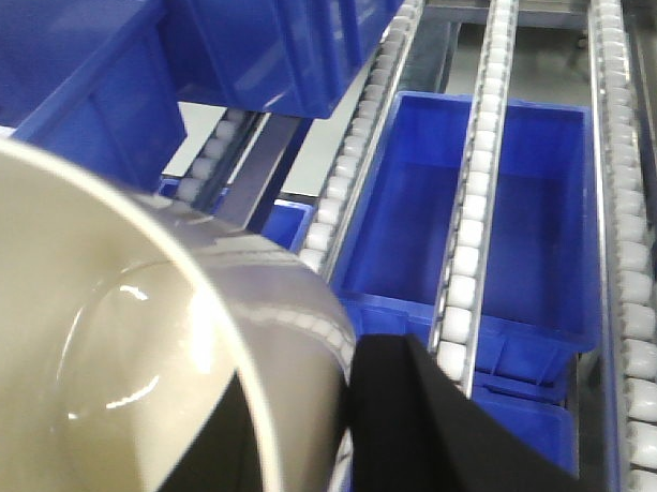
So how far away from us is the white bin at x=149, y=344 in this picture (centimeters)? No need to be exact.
16 cm
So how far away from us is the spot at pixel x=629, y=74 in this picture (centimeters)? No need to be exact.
67 cm
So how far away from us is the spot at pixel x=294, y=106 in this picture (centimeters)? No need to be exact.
58 cm
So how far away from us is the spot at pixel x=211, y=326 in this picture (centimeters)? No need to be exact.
16 cm
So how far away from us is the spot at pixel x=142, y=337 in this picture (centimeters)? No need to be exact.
16 cm
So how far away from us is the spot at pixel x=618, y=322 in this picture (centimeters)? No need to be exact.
45 cm
